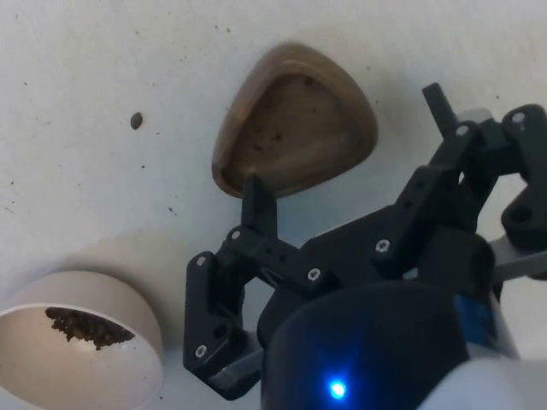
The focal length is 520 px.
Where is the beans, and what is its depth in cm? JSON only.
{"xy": [85, 325], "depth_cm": 38.0}
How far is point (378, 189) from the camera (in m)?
0.315
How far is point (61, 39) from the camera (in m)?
0.265
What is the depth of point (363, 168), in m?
0.307
